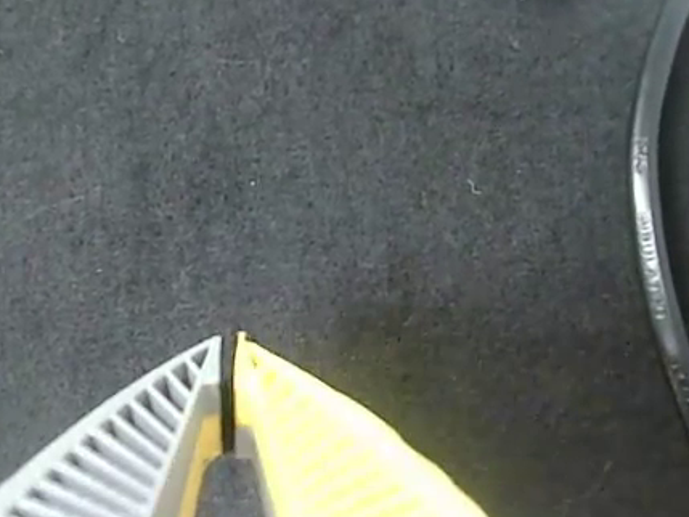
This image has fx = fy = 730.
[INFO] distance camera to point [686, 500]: 5.5 inches
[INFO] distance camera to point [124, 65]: 6.6 inches
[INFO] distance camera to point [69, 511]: 3.3 inches
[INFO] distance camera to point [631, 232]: 5.8 inches
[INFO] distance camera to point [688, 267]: 5.7 inches
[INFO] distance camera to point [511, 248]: 5.9 inches
